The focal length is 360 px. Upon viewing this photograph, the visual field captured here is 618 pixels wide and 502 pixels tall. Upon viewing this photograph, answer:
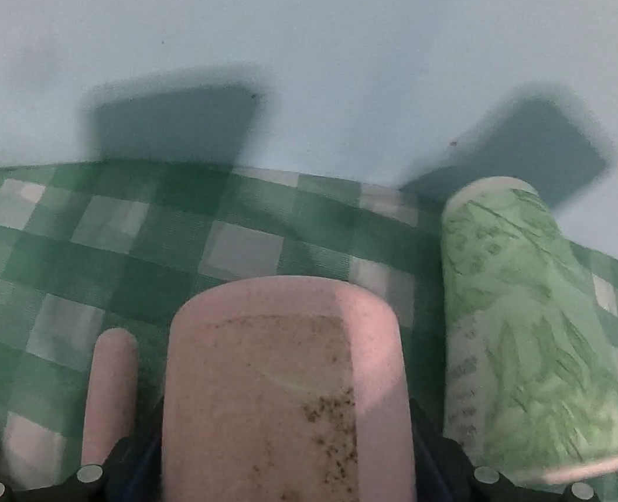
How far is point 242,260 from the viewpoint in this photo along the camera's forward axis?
0.541ft

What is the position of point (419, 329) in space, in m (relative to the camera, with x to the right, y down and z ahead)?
(0.054, 0.037, 0.167)

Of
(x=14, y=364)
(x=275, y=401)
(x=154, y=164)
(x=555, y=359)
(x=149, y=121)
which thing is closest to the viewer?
(x=275, y=401)

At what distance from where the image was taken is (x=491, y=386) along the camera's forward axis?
0.103m

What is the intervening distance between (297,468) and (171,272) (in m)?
0.116

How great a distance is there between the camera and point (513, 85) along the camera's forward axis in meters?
0.134

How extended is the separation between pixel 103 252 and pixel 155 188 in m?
0.044

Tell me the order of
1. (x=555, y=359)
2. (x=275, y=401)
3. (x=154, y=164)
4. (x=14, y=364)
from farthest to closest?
(x=154, y=164)
(x=14, y=364)
(x=555, y=359)
(x=275, y=401)

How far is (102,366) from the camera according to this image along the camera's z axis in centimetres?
10.8

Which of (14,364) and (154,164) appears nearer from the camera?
(14,364)

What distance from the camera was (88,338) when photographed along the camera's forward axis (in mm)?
131

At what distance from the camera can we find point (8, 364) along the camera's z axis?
11.5 cm

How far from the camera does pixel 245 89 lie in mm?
150

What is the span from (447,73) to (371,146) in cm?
5.7

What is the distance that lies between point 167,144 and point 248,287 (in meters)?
0.128

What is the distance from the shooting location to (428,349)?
0.162m

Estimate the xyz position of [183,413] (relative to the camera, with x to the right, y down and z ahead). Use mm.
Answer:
(-29, 37, 73)

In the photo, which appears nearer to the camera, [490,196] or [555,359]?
[555,359]

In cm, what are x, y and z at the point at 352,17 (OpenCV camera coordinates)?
(1.8, -9.1, 11.8)

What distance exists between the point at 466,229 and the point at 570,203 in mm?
116

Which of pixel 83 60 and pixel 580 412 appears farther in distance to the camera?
pixel 83 60

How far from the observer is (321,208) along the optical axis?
7.43 inches

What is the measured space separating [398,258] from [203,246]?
0.321ft
